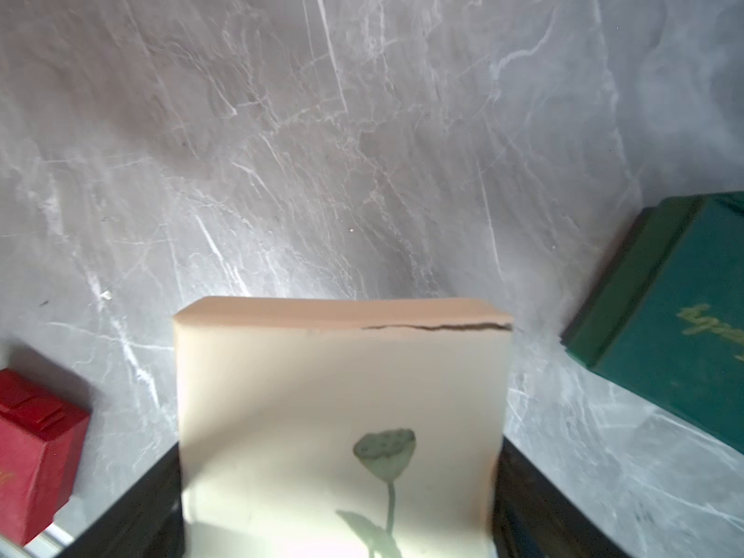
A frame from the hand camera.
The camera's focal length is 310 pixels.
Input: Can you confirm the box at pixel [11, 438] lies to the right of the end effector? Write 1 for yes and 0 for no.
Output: 0
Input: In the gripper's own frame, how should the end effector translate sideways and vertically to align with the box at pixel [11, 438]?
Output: Left by 22.2cm and down by 9.8cm
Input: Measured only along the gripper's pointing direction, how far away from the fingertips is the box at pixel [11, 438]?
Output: Approx. 7.6cm
